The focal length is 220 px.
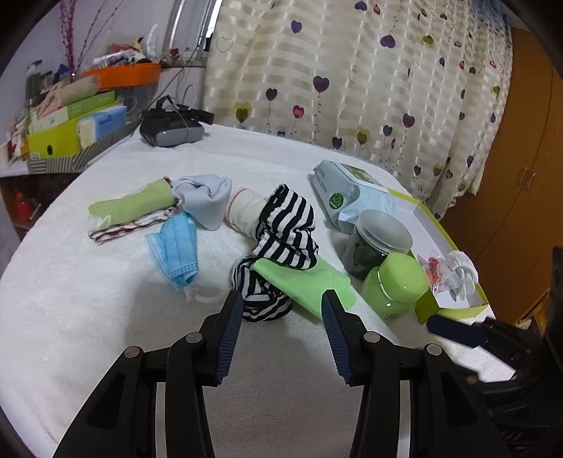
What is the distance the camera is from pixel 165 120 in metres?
0.349

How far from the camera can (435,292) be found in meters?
0.239

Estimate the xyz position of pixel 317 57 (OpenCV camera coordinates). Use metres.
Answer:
(0.127, -0.625, 0.547)

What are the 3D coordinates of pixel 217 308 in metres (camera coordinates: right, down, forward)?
(-0.053, 0.056, 0.167)

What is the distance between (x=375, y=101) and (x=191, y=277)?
848 mm

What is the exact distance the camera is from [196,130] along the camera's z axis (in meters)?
0.407

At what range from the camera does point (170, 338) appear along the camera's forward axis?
5.35 inches

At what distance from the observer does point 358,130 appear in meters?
0.737

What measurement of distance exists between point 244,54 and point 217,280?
669mm

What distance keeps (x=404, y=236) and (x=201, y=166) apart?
0.324 meters

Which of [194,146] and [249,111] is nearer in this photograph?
[194,146]

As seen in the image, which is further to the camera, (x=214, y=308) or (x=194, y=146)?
(x=194, y=146)

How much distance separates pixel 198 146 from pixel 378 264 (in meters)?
0.404

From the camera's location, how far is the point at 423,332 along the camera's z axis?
191 mm

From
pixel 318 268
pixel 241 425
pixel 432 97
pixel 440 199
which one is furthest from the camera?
pixel 440 199

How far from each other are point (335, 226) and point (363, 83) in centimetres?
65.5

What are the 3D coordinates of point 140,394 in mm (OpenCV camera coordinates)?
(-47, 51, 47)

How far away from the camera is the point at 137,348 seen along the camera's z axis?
6.5 centimetres

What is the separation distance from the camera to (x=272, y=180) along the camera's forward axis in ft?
1.160

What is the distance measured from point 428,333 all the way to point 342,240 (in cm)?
16.5

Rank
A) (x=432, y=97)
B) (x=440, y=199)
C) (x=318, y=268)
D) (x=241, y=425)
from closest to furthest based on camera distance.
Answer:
(x=241, y=425)
(x=318, y=268)
(x=432, y=97)
(x=440, y=199)

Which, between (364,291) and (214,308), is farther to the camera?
(364,291)

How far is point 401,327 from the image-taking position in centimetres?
19.2
